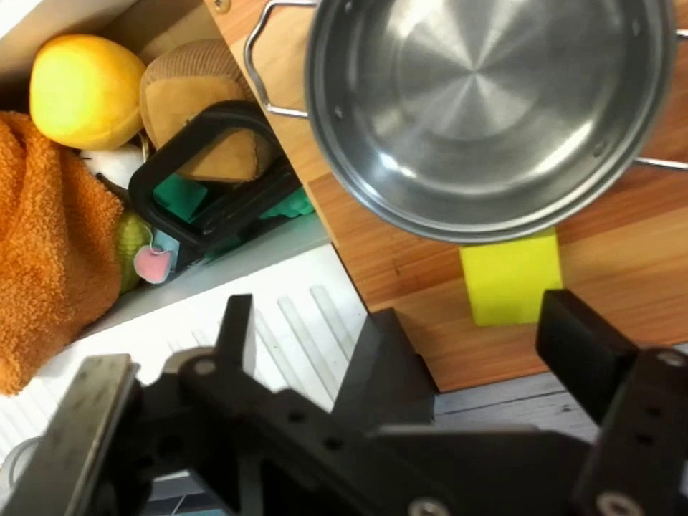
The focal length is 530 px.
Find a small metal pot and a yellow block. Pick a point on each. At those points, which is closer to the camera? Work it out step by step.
Small metal pot: at (486, 99), depth ≈ 19.0 cm
Yellow block: at (512, 269), depth ≈ 21.3 cm
Compare the depths: 19.0 < 21.3
Closer to the camera: small metal pot
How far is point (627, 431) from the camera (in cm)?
8.3
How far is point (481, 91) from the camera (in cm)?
19.0
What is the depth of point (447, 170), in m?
0.201
